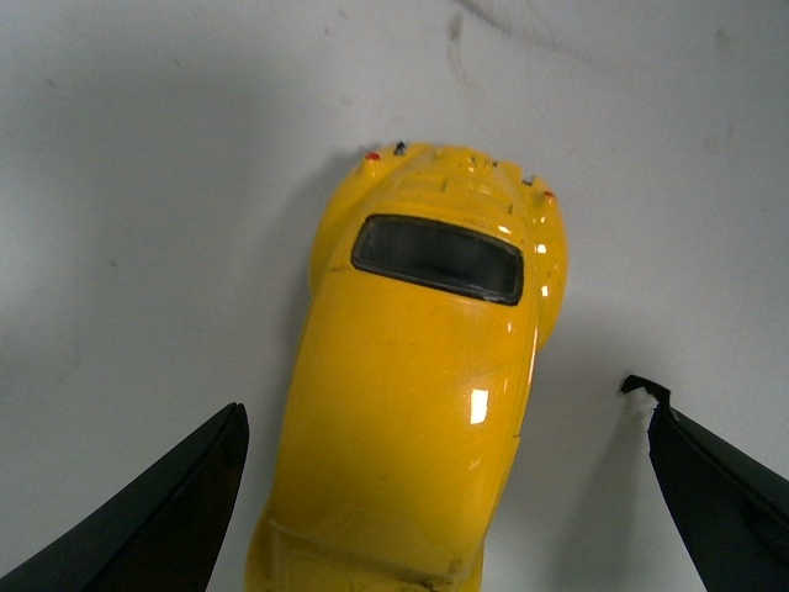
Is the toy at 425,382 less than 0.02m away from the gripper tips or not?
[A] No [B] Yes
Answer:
A
